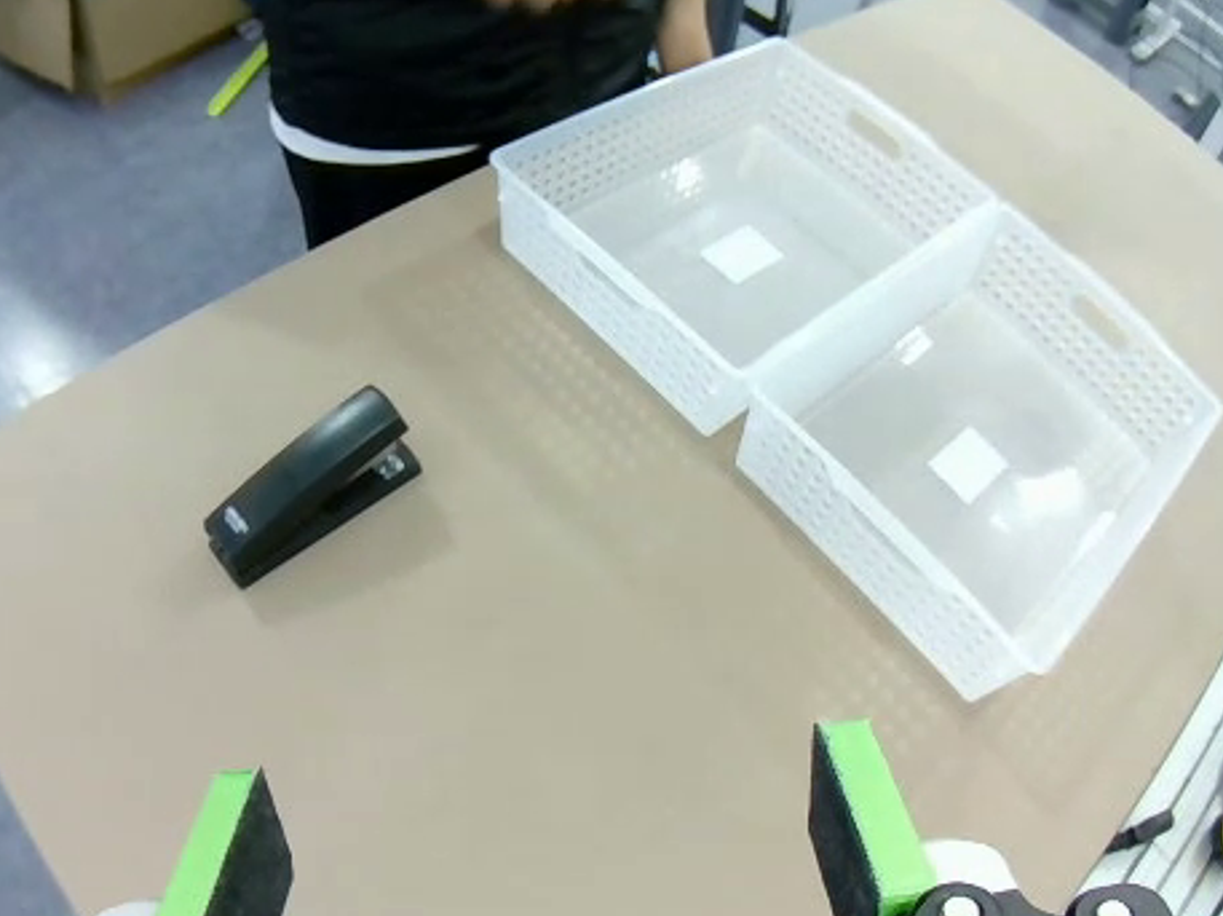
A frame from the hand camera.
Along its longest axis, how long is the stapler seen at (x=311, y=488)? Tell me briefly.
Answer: Estimated 11.5 cm.
